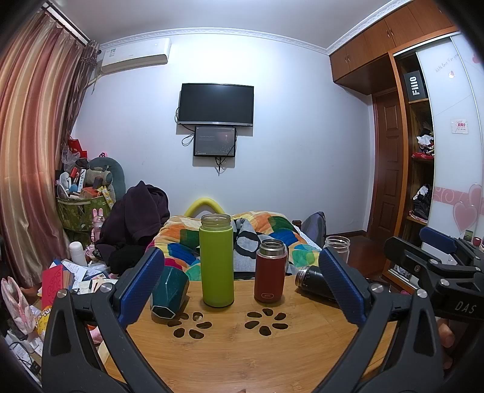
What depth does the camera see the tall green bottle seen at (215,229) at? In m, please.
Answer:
roughly 0.307 metres
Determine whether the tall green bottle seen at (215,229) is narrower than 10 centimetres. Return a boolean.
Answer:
true
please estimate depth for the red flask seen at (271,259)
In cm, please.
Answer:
roughly 32.3 centimetres
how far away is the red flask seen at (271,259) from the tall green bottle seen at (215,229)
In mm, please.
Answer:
roughly 116 millimetres
